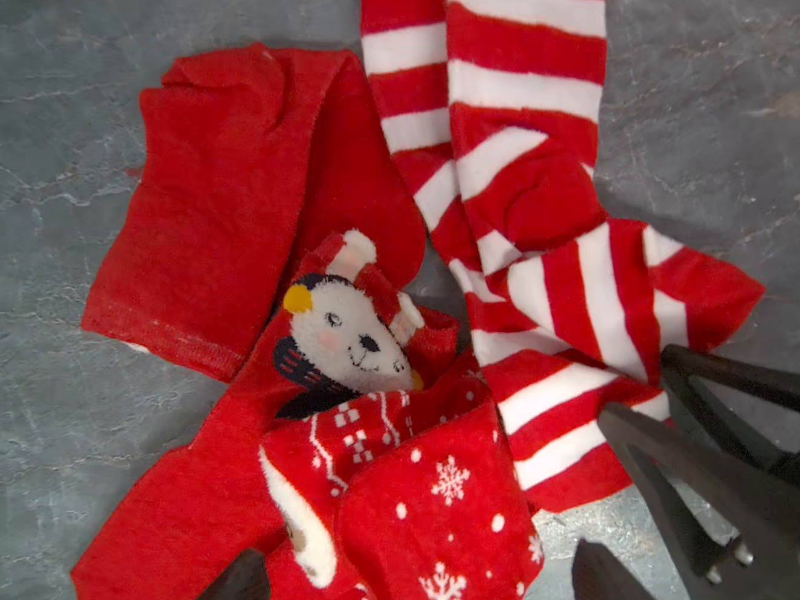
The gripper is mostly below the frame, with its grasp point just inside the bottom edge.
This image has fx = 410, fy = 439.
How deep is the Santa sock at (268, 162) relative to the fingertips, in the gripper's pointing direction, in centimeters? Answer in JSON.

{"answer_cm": 11.5}

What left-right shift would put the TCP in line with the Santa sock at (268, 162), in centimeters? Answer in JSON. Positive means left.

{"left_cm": 6.0}

